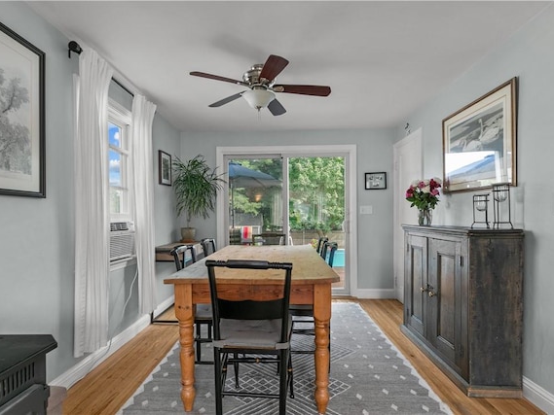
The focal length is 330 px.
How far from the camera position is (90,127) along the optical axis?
2.33m

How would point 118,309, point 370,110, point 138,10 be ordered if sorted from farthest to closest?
point 370,110
point 118,309
point 138,10

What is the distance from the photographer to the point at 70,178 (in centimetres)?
225

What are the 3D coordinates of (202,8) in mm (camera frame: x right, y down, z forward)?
(-437, -1162, 1919)

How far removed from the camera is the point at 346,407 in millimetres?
2030

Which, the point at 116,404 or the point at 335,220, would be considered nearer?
the point at 116,404

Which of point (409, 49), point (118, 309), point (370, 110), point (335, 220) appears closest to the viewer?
point (409, 49)

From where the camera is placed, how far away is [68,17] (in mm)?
2014

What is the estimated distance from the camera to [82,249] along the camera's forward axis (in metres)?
2.24

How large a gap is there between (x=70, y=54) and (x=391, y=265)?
14.3 feet

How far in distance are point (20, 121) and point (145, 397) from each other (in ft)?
6.00

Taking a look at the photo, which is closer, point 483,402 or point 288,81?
point 483,402

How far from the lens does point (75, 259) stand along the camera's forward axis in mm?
2235

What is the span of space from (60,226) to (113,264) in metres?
0.81

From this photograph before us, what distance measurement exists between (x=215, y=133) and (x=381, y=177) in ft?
8.08

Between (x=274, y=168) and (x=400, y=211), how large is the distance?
1.88m

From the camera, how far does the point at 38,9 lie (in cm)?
194

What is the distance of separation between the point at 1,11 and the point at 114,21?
1.84 feet

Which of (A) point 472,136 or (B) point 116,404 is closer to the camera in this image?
(B) point 116,404

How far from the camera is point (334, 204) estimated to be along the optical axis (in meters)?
4.91

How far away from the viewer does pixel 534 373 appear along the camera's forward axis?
2095 millimetres

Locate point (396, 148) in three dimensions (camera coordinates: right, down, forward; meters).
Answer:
(1.65, -0.82, 4.62)

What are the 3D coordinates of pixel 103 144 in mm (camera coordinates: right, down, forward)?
(-1340, -489, 2531)
